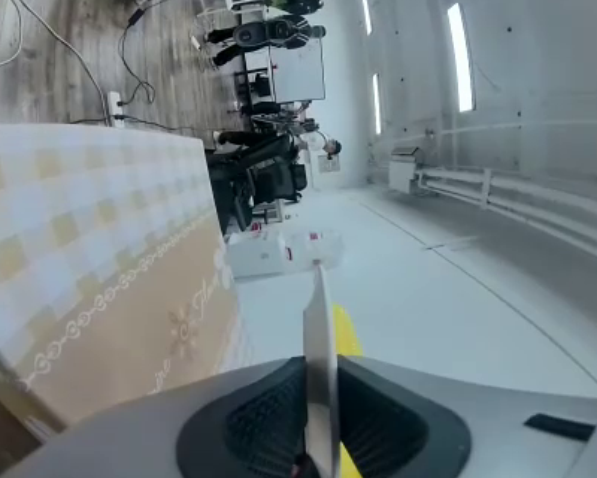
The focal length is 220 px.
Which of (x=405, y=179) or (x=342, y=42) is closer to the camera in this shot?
(x=405, y=179)

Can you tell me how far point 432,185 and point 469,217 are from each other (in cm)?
64.1

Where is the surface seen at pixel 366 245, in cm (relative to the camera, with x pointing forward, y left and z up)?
(204.6, -63.5, -6.1)

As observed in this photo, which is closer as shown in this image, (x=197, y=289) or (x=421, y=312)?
(x=197, y=289)

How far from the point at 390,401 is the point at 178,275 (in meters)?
0.428

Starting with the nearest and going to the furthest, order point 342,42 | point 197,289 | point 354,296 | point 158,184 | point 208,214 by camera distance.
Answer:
point 158,184
point 197,289
point 208,214
point 354,296
point 342,42

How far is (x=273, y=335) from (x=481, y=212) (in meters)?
3.154

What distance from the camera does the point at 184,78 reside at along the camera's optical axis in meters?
1.918

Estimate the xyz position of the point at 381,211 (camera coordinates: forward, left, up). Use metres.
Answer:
(3.116, -1.196, 0.406)

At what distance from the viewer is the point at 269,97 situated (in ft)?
13.552

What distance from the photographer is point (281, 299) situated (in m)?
1.391

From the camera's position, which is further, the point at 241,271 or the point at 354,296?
the point at 241,271

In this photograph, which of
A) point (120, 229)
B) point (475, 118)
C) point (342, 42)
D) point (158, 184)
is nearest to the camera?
point (120, 229)

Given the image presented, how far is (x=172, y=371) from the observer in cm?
31.4

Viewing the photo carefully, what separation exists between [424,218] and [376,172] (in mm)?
2692

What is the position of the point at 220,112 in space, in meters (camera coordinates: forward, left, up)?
(3.011, 1.168, 1.863)

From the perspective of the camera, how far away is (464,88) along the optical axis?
166.5cm

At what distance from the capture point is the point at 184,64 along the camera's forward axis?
1881 mm

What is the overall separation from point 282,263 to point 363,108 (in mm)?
4343

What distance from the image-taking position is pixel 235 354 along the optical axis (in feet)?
1.990

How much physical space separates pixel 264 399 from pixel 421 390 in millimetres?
56

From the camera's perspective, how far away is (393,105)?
3.938m

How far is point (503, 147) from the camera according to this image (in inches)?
77.16
